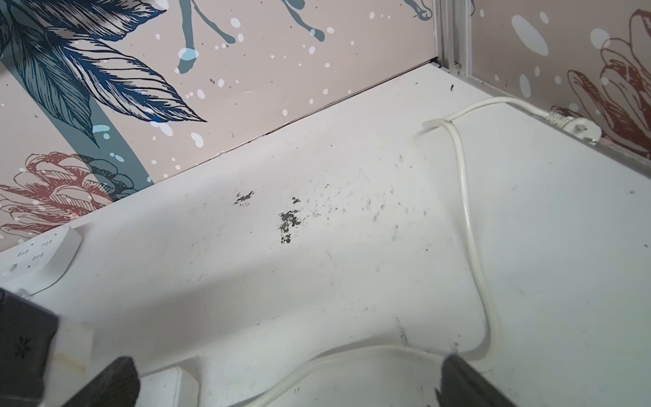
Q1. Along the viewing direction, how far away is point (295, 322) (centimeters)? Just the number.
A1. 25.5

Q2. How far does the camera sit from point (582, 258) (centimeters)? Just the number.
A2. 23.7

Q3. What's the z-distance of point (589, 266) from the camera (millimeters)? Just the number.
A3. 232

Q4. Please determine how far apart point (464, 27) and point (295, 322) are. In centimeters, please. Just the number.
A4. 49.0

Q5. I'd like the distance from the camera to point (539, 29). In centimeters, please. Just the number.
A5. 38.1

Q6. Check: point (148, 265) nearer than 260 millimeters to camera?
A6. No.

